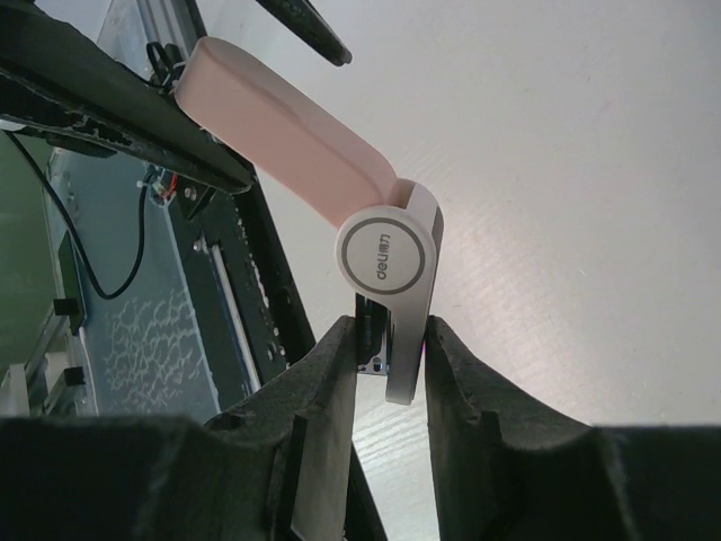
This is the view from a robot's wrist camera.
The spot at pixel (665, 150) is at a depth of 0.20 meters.
Comparing how far the spot at pixel (447, 382) and the spot at pixel (402, 50) are from the camera, the nearer is the spot at pixel (447, 382).
The spot at pixel (647, 62) lies at roughly 0.21 meters from the camera.
The spot at pixel (620, 443) sits 0.03 meters from the camera.
